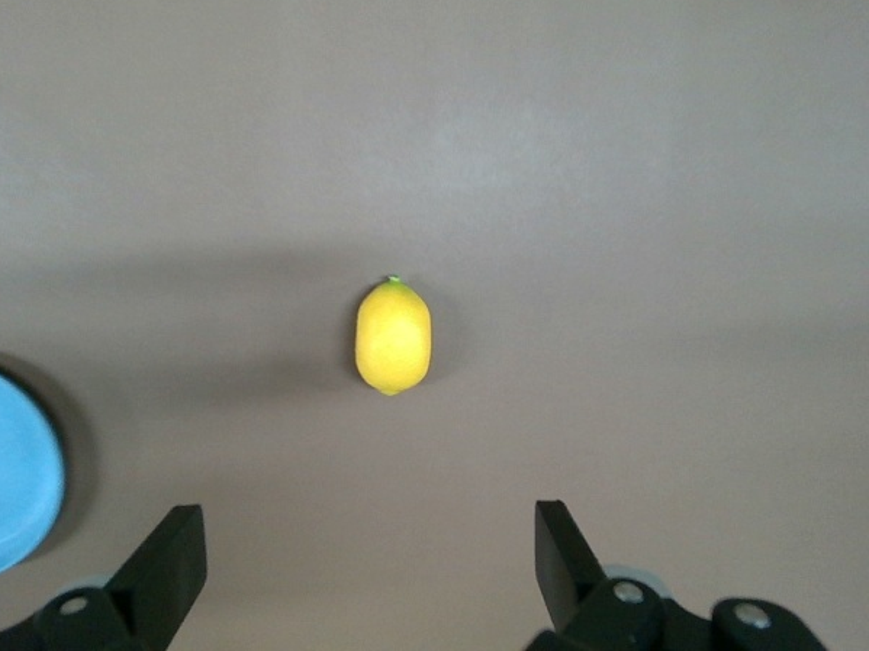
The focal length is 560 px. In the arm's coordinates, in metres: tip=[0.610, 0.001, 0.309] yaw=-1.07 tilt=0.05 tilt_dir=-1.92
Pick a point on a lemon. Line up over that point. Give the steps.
Lemon: pixel (393, 318)
Spot straight below the gripper: (378, 336)
Error right in the picture ≈ 0.012 m
Error up in the picture ≈ 0.013 m
Picture right, in the arm's axes = (cos(yaw), sin(yaw)) = (cos(-1.07), sin(-1.07)) = (0.480, -0.877)
Picture up, in the arm's axes = (-sin(yaw), cos(yaw)) = (0.877, 0.480)
Move = error right × picture right + error up × picture up = 0.012 × (0.480, -0.877) + 0.013 × (0.877, 0.480) = (0.017, -0.004) m
New position = tip + move = (0.610, 0.001) + (0.017, -0.004) = (0.627, -0.003) m
Distance to move = √(0.017² + (-0.004)²) = 0.017 m
Lined up before moving (within 0.02 m)? 0.017 < 0.02, so yes
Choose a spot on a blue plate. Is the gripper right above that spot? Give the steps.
Blue plate: pixel (0, 447)
Spot straight below the gripper: (378, 336)
Error right in the picture ≈ -0.316 m
Error up in the picture ≈ -0.100 m
Picture right, in the arm's axes = (cos(yaw), sin(yaw)) = (cos(-1.07), sin(-1.07)) = (0.480, -0.877)
Picture up, in the arm's axes = (-sin(yaw), cos(yaw)) = (0.877, 0.480)
Move = error right × picture right + error up × picture up = -0.316 × (0.480, -0.877) + (-0.100) × (0.877, 0.480) = (-0.239, 0.229) m
New position = tip + move = (0.610, 0.001) + (-0.239, 0.229) = (0.371, 0.230) m
Distance to move = √((-0.239)² + 0.229²) = 0.331 m
Lined up (within 0.02 m)? 0.331 ≥ 0.02, so no
